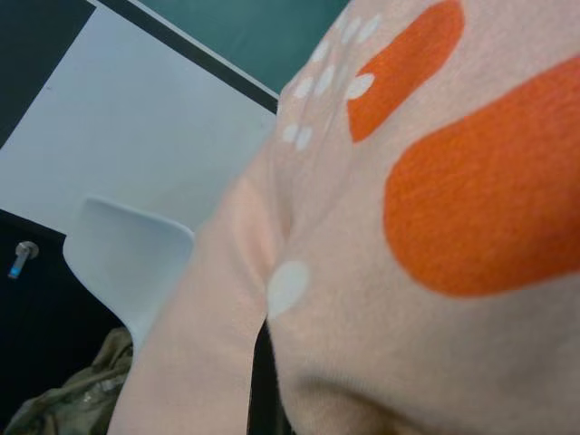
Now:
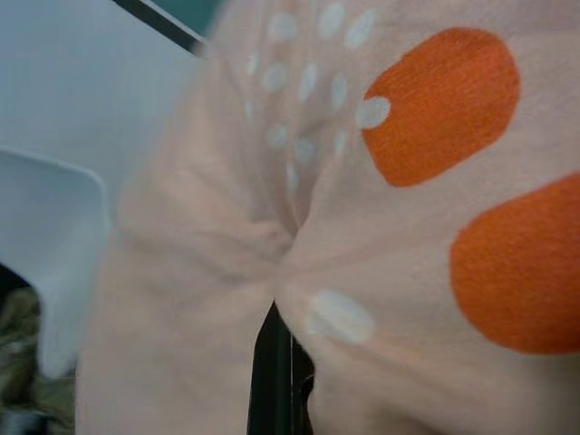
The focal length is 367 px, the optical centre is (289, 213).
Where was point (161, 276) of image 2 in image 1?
hidden
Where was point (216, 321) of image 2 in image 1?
out of view
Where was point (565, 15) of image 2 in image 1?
out of view
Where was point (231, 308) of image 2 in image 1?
out of view
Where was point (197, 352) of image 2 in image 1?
out of view
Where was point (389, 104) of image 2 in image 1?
moved
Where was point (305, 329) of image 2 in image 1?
out of view
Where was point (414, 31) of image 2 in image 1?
out of view
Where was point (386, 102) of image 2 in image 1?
moved
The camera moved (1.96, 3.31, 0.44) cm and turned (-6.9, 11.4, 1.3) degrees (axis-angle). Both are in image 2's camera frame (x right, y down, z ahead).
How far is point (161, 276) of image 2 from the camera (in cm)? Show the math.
Same point in image 1: hidden, so can't triangulate
Depth ≈ 13.9 cm
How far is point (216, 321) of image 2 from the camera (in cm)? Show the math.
Same point in image 1: out of view, so can't triangulate
Depth ≈ 12.4 cm
